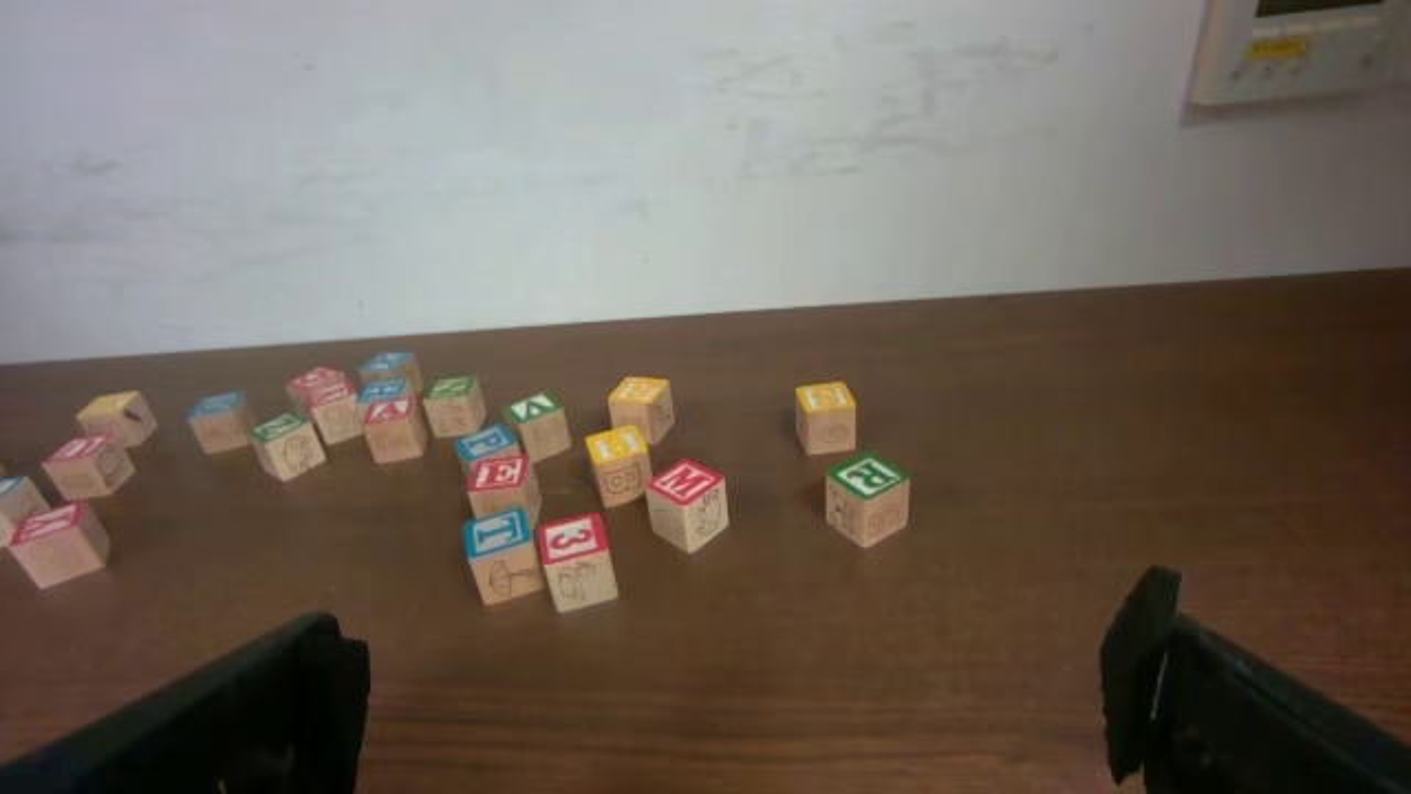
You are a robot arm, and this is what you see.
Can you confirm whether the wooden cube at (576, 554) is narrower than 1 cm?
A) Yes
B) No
B
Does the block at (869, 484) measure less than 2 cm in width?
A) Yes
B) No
B
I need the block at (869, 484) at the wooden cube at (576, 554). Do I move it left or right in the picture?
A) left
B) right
A
